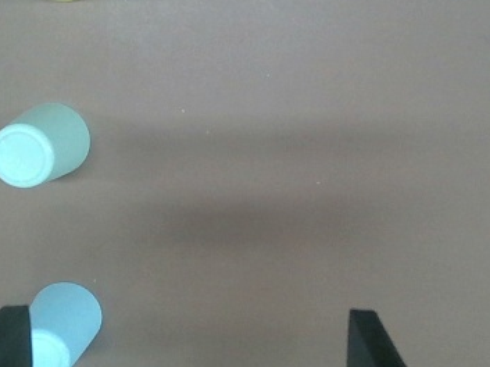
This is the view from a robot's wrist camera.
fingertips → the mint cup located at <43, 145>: 329 mm.
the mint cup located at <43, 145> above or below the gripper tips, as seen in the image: Above.
